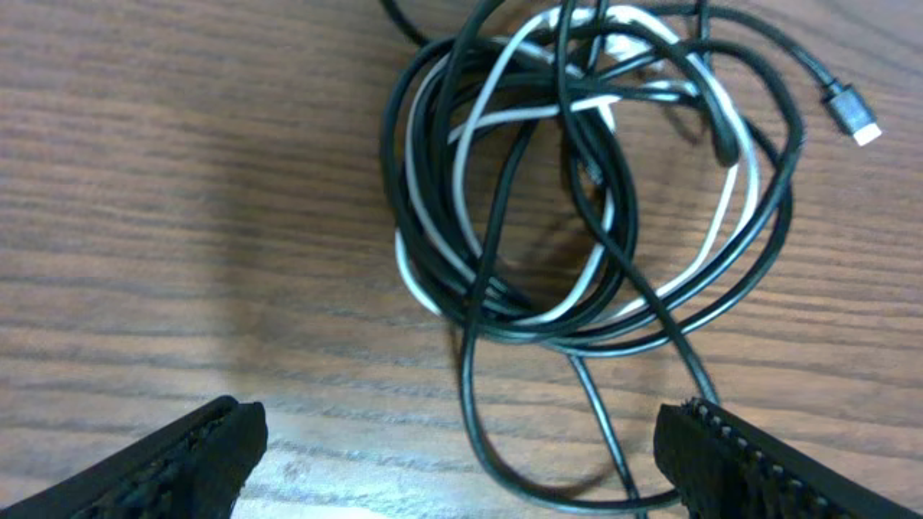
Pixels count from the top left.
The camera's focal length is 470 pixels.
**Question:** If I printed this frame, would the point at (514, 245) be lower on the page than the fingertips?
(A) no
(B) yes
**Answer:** A

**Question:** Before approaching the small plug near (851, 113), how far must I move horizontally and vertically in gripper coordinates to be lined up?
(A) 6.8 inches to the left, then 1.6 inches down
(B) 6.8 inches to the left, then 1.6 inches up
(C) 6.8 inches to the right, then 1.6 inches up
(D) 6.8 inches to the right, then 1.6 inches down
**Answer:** C

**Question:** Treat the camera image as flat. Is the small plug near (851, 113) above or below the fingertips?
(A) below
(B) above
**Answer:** B

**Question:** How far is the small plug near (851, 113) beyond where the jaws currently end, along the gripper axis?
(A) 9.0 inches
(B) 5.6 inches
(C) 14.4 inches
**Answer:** B

